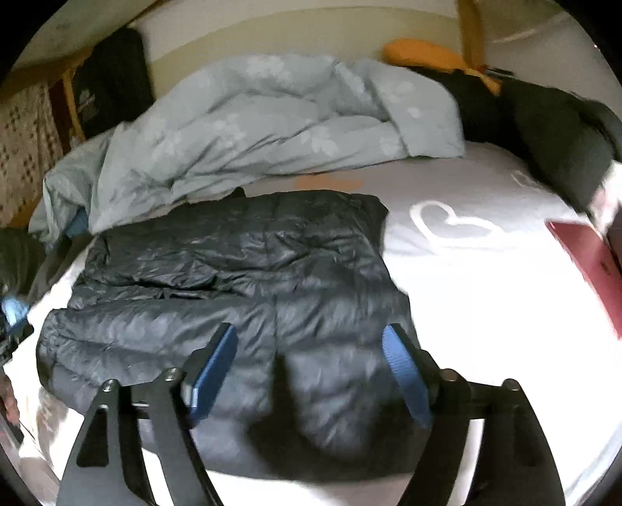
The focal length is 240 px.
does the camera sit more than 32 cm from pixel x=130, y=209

Yes.

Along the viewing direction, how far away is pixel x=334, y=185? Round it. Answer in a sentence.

From where the picture was taken, pixel x=334, y=185 is about 42 cm away.

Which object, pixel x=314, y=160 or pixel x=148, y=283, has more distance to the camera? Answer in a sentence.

Between pixel x=314, y=160 and pixel x=148, y=283, the one lying at greater depth is pixel x=314, y=160.

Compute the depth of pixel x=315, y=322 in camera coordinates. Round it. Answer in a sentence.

The image puts pixel x=315, y=322 at a depth of 16 cm.

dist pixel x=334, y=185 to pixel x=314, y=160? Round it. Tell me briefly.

Straight-line distance, pixel x=334, y=185 to pixel x=314, y=160: 8 cm.

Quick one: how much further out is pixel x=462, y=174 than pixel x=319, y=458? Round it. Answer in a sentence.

Behind pixel x=319, y=458, at a greater camera distance, sits pixel x=462, y=174, by 29 cm.

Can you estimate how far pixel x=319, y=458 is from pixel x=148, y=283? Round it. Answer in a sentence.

The 3D distance between pixel x=148, y=283 and pixel x=319, y=458 comes to 27 cm.

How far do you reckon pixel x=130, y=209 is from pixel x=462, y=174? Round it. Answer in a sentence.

Pixel x=462, y=174 lies at a distance from pixel x=130, y=209 of about 76 cm.

